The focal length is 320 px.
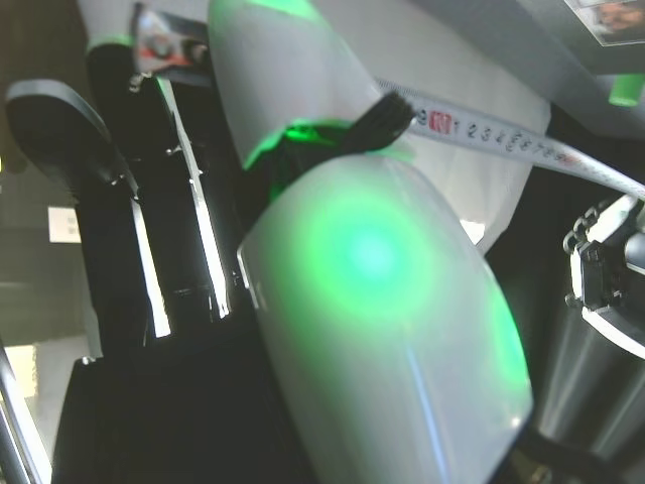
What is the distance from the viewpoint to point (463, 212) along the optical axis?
0.468 meters

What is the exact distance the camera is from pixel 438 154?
40.1cm

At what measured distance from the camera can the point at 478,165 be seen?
0.444 m
